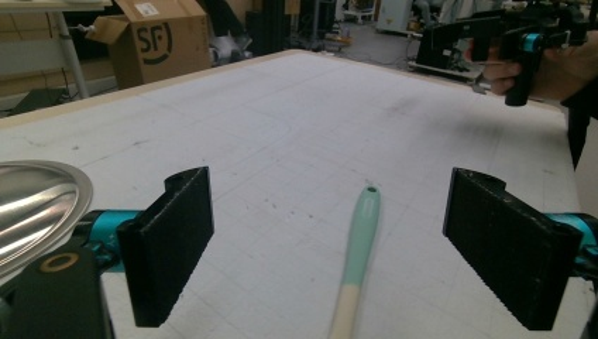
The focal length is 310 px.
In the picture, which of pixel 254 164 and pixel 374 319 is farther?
pixel 254 164

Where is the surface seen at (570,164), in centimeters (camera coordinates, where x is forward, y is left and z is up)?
(34.0, -30.4, 0.6)

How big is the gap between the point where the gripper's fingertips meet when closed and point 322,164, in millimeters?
190

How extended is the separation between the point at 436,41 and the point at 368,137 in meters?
0.144

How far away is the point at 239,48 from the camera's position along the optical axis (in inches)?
104.00

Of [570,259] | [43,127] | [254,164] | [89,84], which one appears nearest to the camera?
[570,259]

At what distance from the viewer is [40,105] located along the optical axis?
5.866 feet

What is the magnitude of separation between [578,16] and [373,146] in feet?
0.789

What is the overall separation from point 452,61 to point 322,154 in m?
3.240

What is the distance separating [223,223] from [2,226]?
0.139 metres

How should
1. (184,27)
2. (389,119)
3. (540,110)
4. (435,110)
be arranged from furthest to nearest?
(184,27) → (540,110) → (435,110) → (389,119)

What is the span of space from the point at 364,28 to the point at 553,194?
5466 mm

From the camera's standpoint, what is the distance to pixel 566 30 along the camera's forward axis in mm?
309

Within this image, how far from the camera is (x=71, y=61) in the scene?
1.622 m

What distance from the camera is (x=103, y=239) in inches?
2.72

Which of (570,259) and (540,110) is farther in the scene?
(540,110)

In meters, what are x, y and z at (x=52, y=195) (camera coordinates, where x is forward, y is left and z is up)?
(0.229, 0.186, -0.020)

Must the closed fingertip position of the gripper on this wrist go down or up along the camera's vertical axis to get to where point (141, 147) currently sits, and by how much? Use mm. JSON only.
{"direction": "up", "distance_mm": 30}

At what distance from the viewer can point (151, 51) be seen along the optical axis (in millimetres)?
1697

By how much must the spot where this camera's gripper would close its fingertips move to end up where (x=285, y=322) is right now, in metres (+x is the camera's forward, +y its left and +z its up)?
(0.050, 0.017, -0.075)

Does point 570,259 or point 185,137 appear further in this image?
point 185,137

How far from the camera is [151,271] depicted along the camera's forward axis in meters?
0.063

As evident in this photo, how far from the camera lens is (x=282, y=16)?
1402mm

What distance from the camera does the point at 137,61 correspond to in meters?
1.658

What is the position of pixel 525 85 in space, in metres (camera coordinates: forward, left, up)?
(0.346, -0.258, 0.096)

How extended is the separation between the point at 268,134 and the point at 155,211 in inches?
11.27

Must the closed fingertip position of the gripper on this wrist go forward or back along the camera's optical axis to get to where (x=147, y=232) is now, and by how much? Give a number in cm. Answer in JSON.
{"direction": "back", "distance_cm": 5.1}
